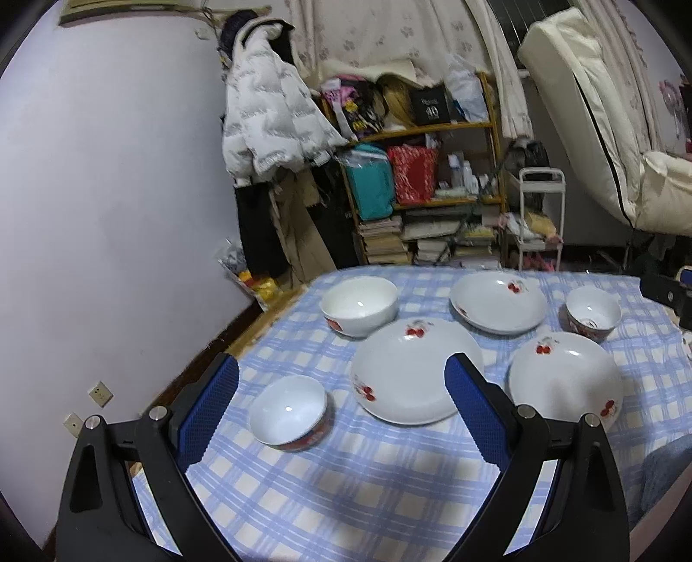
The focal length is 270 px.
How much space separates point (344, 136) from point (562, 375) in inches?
43.56

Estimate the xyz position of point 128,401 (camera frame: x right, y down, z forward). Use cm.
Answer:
(-89.3, 50.1, 76.2)

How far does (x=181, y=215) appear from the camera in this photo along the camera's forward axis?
1023 mm

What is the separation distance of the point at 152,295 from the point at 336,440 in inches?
39.94

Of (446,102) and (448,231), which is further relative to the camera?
(448,231)

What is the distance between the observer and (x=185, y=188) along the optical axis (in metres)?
1.029

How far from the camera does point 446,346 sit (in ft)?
1.259

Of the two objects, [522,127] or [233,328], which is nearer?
[522,127]

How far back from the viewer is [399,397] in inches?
13.16

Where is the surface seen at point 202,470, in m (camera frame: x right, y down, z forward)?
(-0.198, 0.268, 0.269)

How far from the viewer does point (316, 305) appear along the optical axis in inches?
23.38

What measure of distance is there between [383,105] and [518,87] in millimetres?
585

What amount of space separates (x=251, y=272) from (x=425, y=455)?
3.574 ft

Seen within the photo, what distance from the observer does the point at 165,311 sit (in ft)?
3.181

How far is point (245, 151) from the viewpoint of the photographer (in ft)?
2.715

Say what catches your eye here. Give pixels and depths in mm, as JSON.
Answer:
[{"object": "white jacket", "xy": [268, 126], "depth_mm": 765}, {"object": "small red-sided bowl", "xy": [289, 412], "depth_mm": 351}, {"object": "cherry plate", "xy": [415, 372], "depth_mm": 364}, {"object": "counter", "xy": [389, 497], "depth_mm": 216}, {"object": "larger white bowl", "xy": [359, 306], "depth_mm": 510}]

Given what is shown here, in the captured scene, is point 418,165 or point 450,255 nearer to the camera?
point 418,165

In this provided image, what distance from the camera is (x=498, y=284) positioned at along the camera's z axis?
18.71 inches
